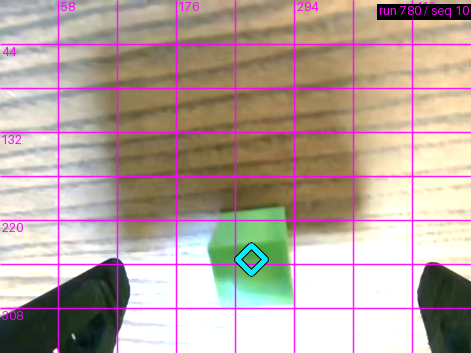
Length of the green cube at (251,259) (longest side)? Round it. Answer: approx. 4 centimetres
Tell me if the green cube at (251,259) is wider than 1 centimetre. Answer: yes
